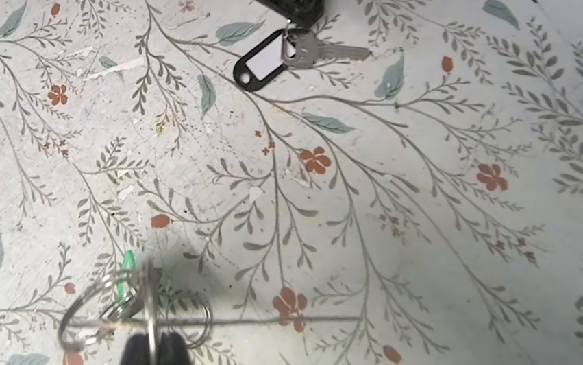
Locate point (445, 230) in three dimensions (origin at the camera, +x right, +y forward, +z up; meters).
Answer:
(0.074, 0.281, -0.020)

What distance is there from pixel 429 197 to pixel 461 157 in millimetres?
29

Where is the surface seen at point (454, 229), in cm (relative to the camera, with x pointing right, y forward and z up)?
(7.8, 28.1, -1.9)

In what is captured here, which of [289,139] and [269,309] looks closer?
[269,309]

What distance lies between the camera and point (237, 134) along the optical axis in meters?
0.277

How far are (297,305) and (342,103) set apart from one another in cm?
10.9

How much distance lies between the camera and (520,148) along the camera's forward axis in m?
0.296

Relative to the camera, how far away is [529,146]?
0.974ft

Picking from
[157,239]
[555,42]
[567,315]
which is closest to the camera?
[157,239]

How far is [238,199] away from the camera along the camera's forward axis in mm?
269

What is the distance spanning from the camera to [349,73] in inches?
11.58

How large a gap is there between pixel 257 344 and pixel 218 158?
0.092m

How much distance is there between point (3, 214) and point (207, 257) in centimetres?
12.3

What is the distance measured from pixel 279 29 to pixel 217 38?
0.040 meters

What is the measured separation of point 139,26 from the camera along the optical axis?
11.17 inches

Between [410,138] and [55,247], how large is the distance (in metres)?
0.209

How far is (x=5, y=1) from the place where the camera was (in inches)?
10.82

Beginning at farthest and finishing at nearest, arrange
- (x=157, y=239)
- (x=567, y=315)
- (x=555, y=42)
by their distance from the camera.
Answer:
(x=555, y=42), (x=567, y=315), (x=157, y=239)

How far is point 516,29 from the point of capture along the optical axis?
1.028 ft

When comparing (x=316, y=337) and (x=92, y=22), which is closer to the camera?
(x=316, y=337)

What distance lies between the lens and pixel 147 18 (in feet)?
0.938

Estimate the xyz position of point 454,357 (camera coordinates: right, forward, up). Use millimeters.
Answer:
(70, 267, -74)
